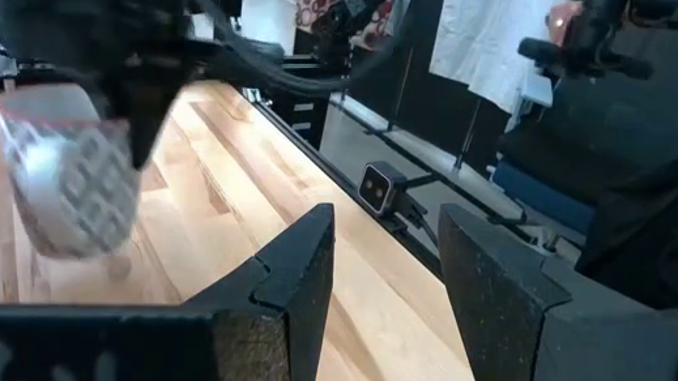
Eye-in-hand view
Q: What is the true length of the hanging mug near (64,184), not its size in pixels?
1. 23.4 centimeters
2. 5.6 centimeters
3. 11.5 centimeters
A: 3
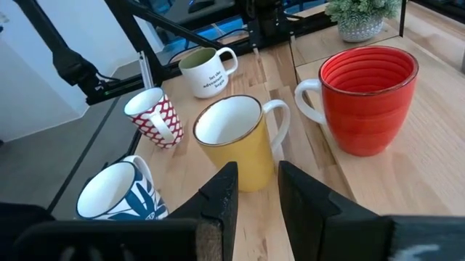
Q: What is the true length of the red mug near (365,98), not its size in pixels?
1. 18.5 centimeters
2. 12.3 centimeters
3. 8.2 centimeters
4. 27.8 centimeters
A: 2
